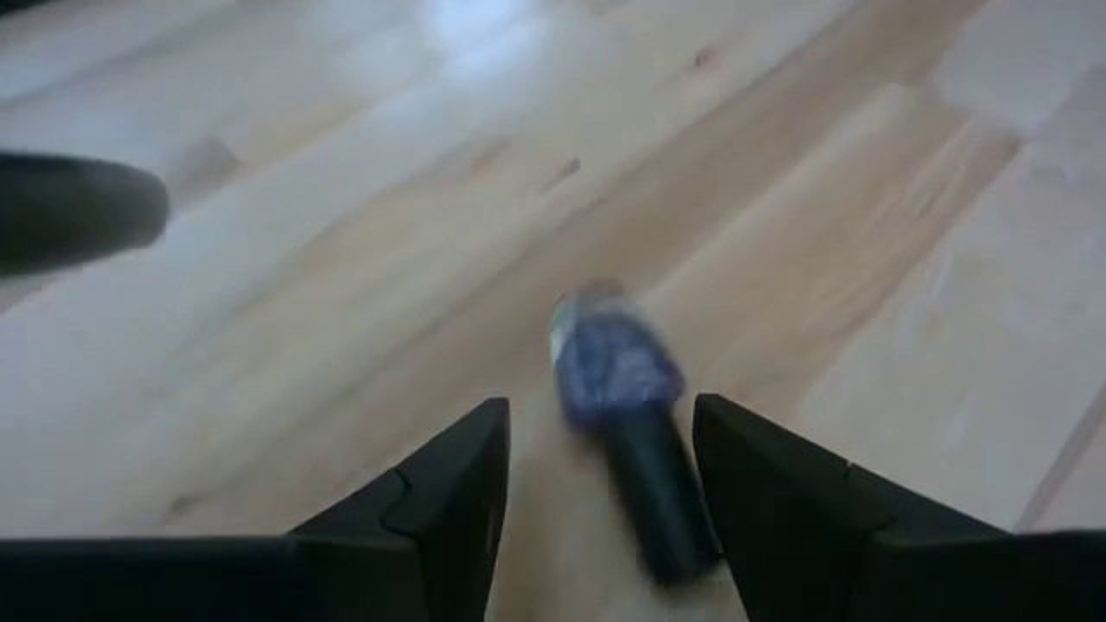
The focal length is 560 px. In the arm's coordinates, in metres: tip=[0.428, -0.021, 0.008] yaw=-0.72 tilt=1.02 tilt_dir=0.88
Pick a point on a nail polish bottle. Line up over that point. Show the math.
Nail polish bottle: pixel (626, 401)
Where the gripper would land: (607, 446)
Error right in the picture ~ 0.005 m
Error up in the picture ~ 0.010 m
Picture right, in the arm's axes = (cos(yaw), sin(yaw)) = (cos(-0.72), sin(-0.72)) = (0.752, -0.659)
Picture up, in the arm's axes = (-sin(yaw), cos(yaw)) = (0.659, 0.752)
Move = error right * picture right + error up * picture up = 0.005 * (0.752, -0.659) + 0.010 * (0.659, 0.752) = (0.010, 0.004) m
Goal = tip + move = (0.428, -0.021) + (0.010, 0.004) = (0.438, -0.017) m
Distance to move = sqrt(0.010**2 + 0.004**2) = 0.011 m
Lined up before the move (within 0.02 m)? 0.011 < 0.02, so yes
